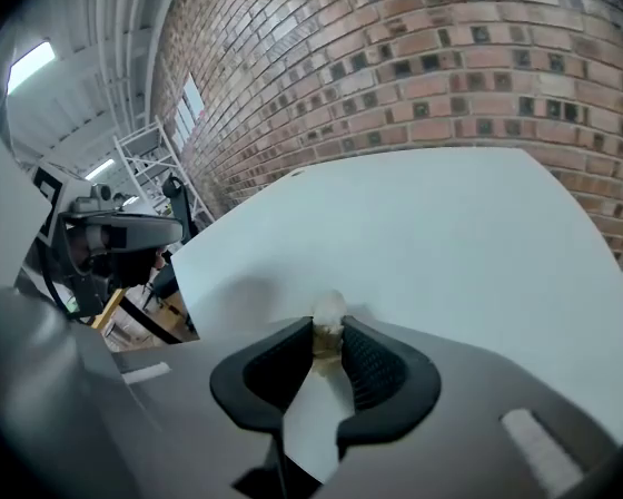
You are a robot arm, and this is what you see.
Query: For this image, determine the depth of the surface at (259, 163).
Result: 86.7 cm.
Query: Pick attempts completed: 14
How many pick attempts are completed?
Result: 14 pick attempts have been completed.
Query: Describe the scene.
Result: A black gripper holds a small pale, yellowish object over a plain white surface. A patterned wall rises behind it. On the left are dark mechanical equipment, a white metal frame and ceiling lights.
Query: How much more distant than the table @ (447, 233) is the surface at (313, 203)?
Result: 18.4 cm.
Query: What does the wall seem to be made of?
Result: Brick
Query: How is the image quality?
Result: The image is somewhat soft, with strong wide-angle distortion and dark corners.
